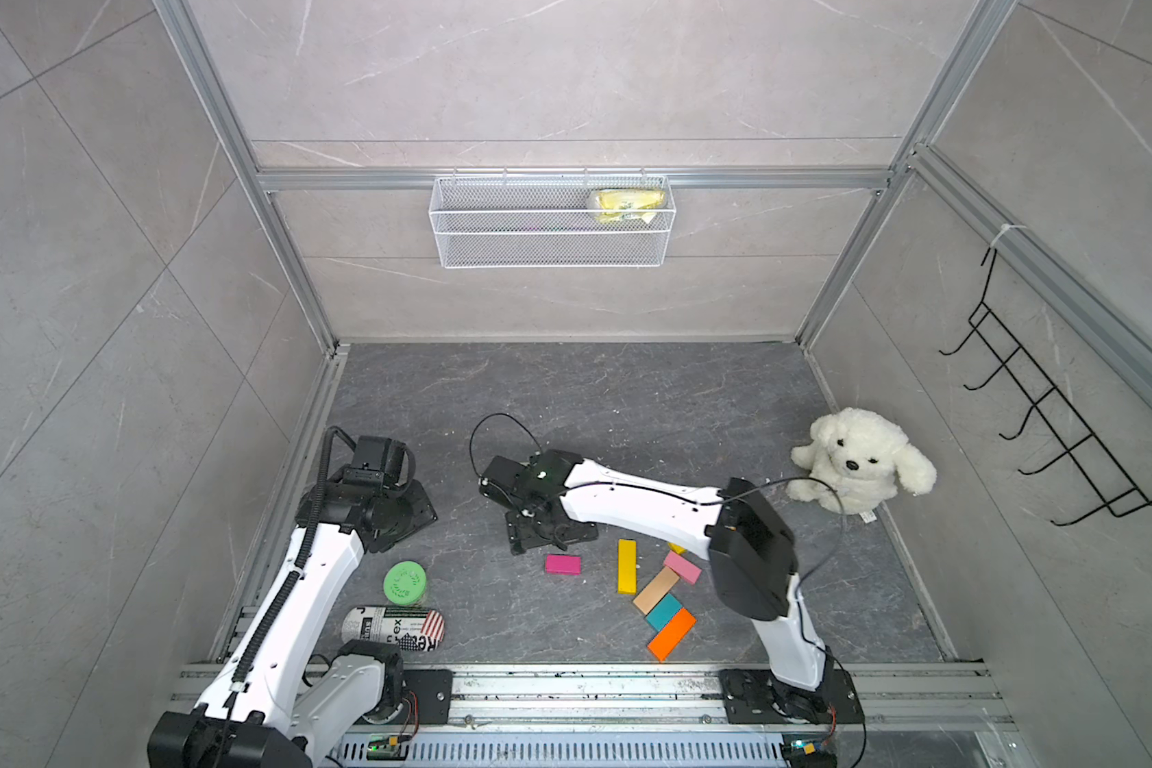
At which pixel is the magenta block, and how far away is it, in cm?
(562, 565), 87.4 cm
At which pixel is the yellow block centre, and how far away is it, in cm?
(626, 556), 87.8 cm
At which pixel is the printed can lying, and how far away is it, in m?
(421, 629), 0.782 m
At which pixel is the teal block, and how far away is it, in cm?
(667, 610), 82.3 cm
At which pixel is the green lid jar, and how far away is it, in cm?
(405, 581), 82.0 cm
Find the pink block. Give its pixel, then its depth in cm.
(677, 563), 87.5 cm
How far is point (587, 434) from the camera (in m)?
1.06
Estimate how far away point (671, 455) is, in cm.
102.9
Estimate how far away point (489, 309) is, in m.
1.21
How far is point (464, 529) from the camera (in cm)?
92.7
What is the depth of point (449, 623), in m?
0.82
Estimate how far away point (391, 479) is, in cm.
63.7
